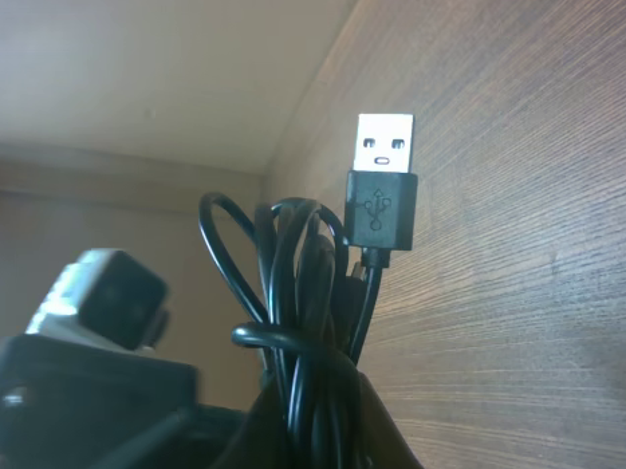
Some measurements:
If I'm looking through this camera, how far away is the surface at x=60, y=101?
approximately 71.1 cm
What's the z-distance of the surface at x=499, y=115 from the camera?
approximately 27.9 cm
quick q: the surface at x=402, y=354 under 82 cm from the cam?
yes
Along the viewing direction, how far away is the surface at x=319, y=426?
approximately 7.8 cm
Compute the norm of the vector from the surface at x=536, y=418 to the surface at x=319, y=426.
approximately 20.5 cm
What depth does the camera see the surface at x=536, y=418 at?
approximately 23.1 cm
